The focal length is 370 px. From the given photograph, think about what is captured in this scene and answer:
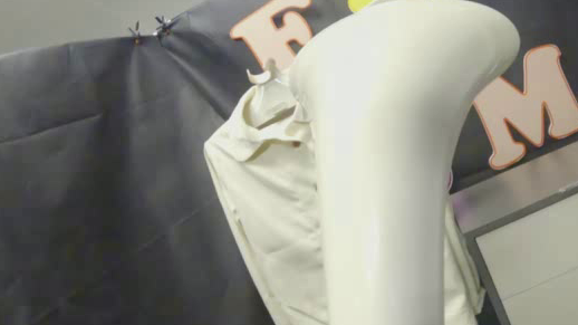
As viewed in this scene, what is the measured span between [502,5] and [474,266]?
0.811m

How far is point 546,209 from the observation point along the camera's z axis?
46.1cm

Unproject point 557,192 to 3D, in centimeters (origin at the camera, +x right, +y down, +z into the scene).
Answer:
(40.9, 3.7, 45.4)

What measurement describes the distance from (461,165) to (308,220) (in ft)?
1.632

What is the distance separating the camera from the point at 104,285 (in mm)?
690

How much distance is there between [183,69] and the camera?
111.5 centimetres

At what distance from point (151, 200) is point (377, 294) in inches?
34.54

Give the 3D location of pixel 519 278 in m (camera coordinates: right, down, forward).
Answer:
(0.368, 0.209, 0.476)

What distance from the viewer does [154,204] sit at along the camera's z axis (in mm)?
872

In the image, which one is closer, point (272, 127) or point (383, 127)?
point (383, 127)

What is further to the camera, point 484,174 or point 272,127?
point 484,174

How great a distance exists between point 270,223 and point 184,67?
72.5 cm

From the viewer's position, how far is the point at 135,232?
0.806 m

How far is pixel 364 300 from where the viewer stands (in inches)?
3.22

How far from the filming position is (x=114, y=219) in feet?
2.601

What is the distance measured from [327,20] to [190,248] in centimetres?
75.9

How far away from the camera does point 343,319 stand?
0.084 meters

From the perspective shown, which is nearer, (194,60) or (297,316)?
(297,316)

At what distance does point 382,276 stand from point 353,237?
13 mm

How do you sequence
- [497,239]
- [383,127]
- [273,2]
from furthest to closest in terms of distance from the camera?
1. [273,2]
2. [497,239]
3. [383,127]

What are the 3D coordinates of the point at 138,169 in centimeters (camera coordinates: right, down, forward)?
(-39.5, 0.1, 90.3)

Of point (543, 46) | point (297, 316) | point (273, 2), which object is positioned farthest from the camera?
point (273, 2)

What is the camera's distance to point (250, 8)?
3.348 feet
